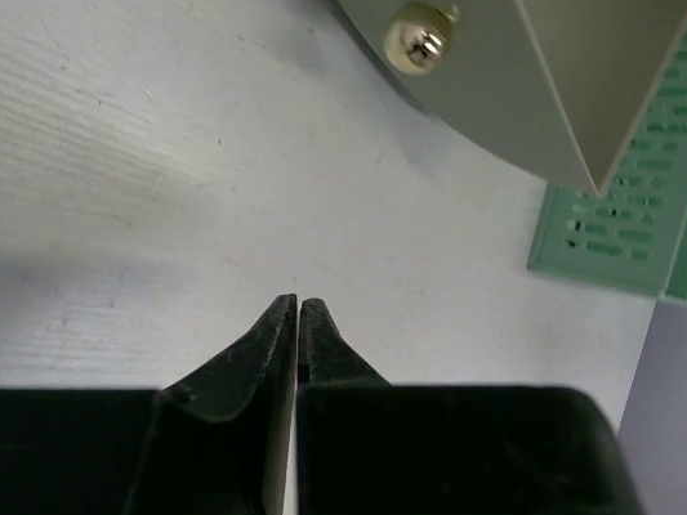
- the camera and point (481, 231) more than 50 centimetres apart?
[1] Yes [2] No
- 2
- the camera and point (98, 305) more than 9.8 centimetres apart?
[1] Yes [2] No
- 1
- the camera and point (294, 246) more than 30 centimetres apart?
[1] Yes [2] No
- 2
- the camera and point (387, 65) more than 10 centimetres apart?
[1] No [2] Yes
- 2
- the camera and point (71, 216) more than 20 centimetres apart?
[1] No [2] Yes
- 1
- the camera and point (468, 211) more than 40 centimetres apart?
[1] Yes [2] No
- 2
